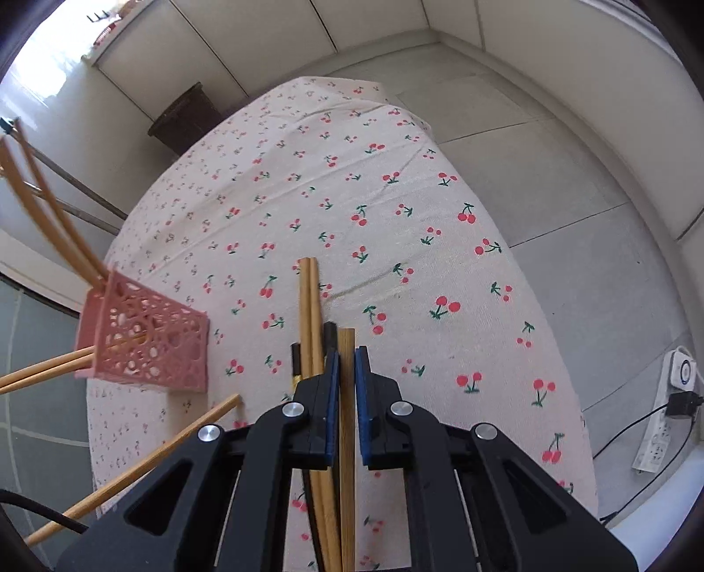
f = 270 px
Which one is more distant from the lens: the spot at pixel (177,406) or the basket located at (145,343)? Return JSON.

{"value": "spot at pixel (177,406)"}

Could you tell me how far apart the basket located at (145,343) and the spot at pixel (177,406) really are (m)? Return JSON.

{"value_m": 0.087}

In this picture, how far from the camera is the spot at pixel (185,202) (m)? Return JSON.

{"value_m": 0.299}

Which of the spot at pixel (176,126) or the spot at pixel (252,256) is the shorter distance from the camera? Return JSON.

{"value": "spot at pixel (252,256)"}

Need depth of the spot at pixel (247,133) from the camera. Measure in m. Return JSON.

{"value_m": 0.310}

Find the depth of the spot at pixel (170,285). Measure in m. Return JSON.

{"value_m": 0.260}

Is it more than 0.4 m from the camera to the spot at pixel (206,377)? Return JSON.

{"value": false}

